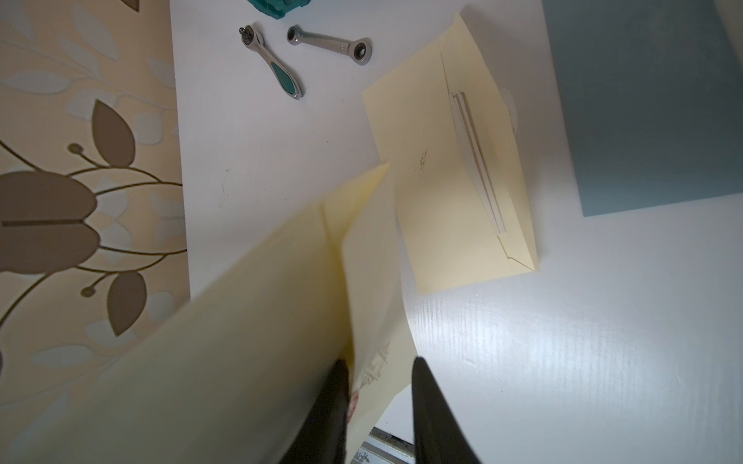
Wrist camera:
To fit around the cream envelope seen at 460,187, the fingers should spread 0.117 m.
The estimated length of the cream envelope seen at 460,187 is 0.219 m.
